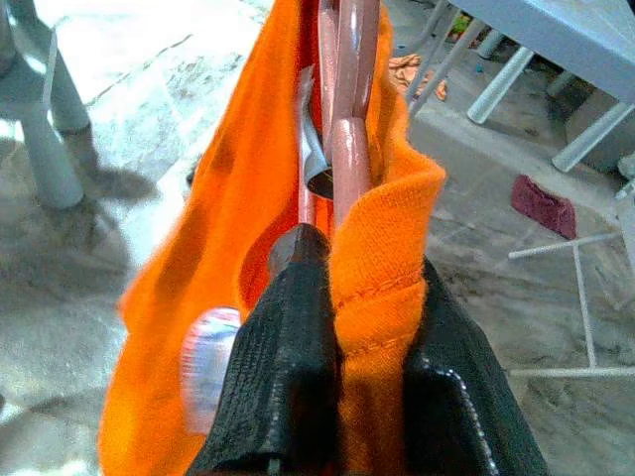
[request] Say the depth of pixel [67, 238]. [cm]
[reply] The z-distance from the camera to pixel [67, 238] is 88.3 cm.
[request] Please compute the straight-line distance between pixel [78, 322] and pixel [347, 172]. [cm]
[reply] The 3D distance between pixel [78, 322] and pixel [347, 172] comes to 88.4 cm.
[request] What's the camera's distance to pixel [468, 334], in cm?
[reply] Looking through the camera, pixel [468, 334] is about 6.0 cm away.
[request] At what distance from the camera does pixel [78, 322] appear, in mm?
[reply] Pixel [78, 322] sits 799 mm from the camera.
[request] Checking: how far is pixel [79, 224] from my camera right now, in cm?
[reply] The z-distance from the camera to pixel [79, 224] is 90.4 cm.
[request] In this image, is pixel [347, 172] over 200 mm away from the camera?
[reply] no
